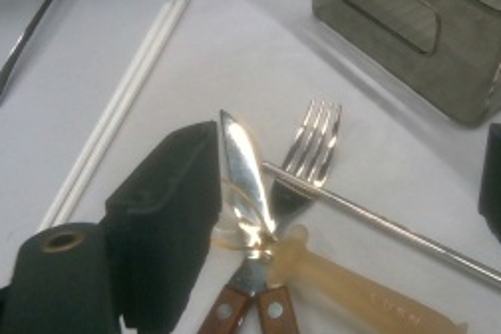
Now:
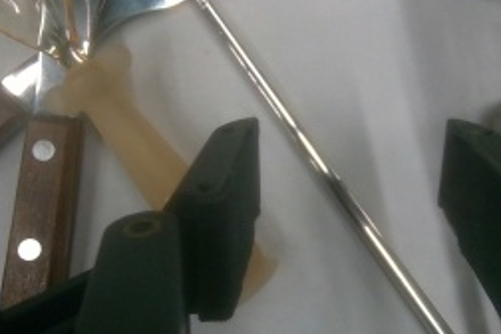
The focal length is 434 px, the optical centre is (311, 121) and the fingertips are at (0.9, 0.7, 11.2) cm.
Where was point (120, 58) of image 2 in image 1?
[302, 231]
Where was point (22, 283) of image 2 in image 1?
out of view
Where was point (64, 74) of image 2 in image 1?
[268, 259]
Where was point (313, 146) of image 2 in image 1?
[429, 241]
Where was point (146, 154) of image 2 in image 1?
[340, 288]
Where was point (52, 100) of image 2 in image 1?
[268, 276]
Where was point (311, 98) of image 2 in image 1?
[412, 219]
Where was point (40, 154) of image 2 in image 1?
[274, 312]
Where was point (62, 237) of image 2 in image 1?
out of view
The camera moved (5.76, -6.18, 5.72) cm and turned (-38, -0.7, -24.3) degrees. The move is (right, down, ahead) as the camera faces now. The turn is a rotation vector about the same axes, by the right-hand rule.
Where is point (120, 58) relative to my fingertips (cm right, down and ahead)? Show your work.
Same point in image 1: (302, 231)
Lens distortion: small
Corrected for the turn = (302, 231) rotated by (38, 0.7, 24.3) degrees = (325, -74)
Parallax in x = 325 - 120 = 205 px
Pixels from centre = 325 - 311 = 14 px
Depth = (focal length * move right - pixels from centre * move ahead) / parallax = (434 * 5.76 - 14 * 5.72) / 205 = (2499.84 - 80.08) / 205 = 2419.76 / 205 = 11.8 cm
Right of the camera = (x - centre x) * depth / focal length = (120 - 311) * 11.8 / 434 = -5.2 cm
Down from the camera = (y - centre y) * depth / focal length = (58 - 121) * 11.8 / 434 = -1.7 cm
From the fingertips = (right, down, depth) - fingertips = (-5.2, -1.7, 11.8) - (0.9, 0.7, 11.2) = (-6.1, -2.4, 0.6) cm
Between the fingers? no
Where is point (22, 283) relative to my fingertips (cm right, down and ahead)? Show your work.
Same point in image 1: out of view, so can't triangulate
Depth ~ 11.8 cm
Right of the camera = (x - centre x) * depth / focal length = (22 - 311) * 11.8 / 434 = -7.9 cm
Down from the camera = (y - centre y) * depth / focal length = (283 - 121) * 11.8 / 434 = 4.4 cm
From the fingertips = (right, down, depth) - fingertips = (-7.9, 4.4, 11.8) - (0.9, 0.7, 11.2) = (-8.8, 3.7, 0.6) cm
Between the fingers? no
